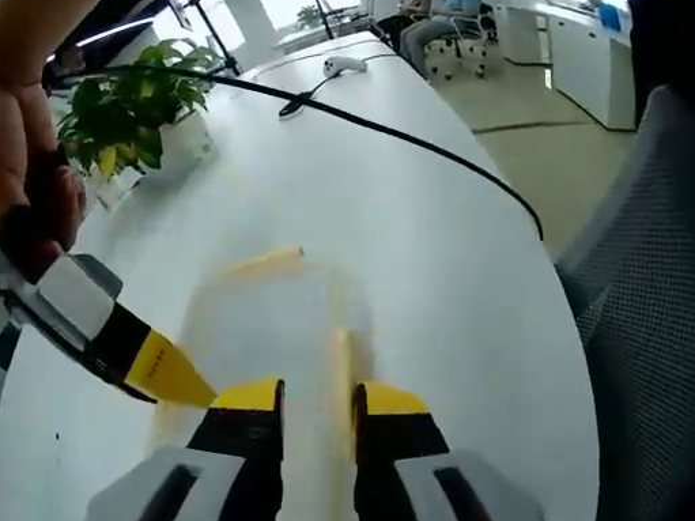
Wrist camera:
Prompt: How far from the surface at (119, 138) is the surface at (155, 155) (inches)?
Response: The estimated distance from the surface at (119, 138) to the surface at (155, 155) is 3.4 in.

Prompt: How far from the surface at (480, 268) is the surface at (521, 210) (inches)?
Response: The estimated distance from the surface at (480, 268) to the surface at (521, 210) is 3.3 in.

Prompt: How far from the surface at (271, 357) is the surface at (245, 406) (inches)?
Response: The estimated distance from the surface at (271, 357) to the surface at (245, 406) is 5.5 in.

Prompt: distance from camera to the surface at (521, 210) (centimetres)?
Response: The depth of the surface at (521, 210) is 23.7 cm.

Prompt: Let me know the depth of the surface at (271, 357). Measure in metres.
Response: Looking through the camera, the surface at (271, 357) is about 0.217 m away.

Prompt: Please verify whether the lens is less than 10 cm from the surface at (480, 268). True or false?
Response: false

